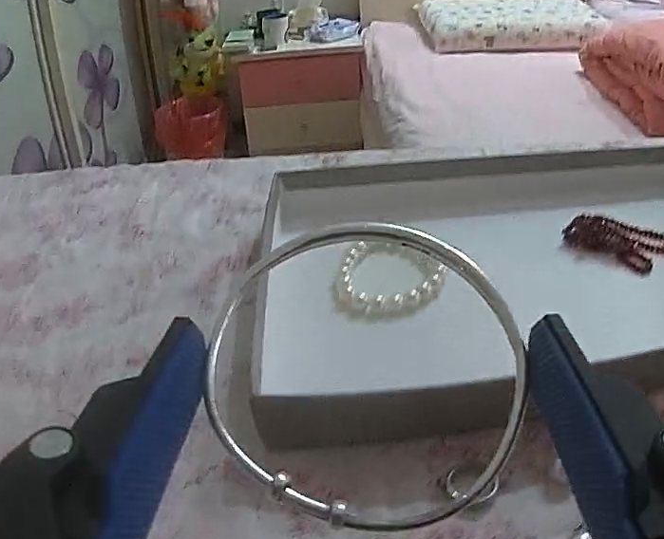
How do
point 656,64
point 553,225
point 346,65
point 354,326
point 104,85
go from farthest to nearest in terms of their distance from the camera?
point 346,65 → point 104,85 → point 656,64 → point 553,225 → point 354,326

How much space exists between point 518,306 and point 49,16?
152.6 centimetres

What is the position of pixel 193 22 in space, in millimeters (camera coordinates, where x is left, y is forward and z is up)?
(533, 2001, 908)

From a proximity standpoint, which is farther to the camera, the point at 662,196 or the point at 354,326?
the point at 662,196

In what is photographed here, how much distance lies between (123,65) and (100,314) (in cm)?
192.0

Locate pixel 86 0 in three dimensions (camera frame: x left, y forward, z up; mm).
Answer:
(803, 1606, 829)

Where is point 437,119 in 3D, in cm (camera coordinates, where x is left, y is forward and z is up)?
(-25.1, 134.1, 35.6)

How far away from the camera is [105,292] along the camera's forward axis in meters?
0.350

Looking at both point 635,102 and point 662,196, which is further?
point 635,102

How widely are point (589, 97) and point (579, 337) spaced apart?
1.363 m

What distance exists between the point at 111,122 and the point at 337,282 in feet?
5.864

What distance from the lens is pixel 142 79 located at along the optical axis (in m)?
2.153

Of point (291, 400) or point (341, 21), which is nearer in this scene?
point (291, 400)

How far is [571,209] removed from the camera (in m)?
0.388

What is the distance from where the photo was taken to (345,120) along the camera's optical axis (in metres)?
2.061

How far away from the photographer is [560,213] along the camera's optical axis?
38.6cm

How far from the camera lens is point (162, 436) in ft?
0.315

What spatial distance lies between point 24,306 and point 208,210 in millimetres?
157

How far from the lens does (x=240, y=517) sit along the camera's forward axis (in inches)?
8.60

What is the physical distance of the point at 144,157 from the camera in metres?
2.213

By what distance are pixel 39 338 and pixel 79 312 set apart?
1.24 inches

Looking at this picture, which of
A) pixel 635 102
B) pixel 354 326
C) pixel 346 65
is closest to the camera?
pixel 354 326

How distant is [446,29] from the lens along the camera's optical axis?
175.9 cm
